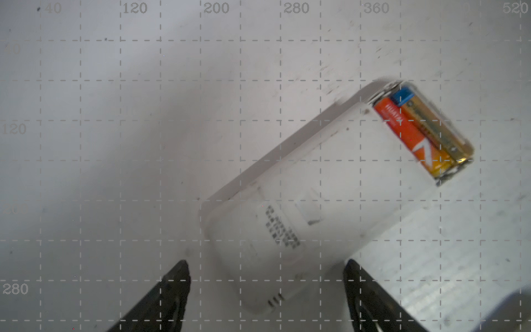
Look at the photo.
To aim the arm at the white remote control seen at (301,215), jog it 19 millimetres to the right and 25 millimetres up.
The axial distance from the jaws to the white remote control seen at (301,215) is 9 millimetres.
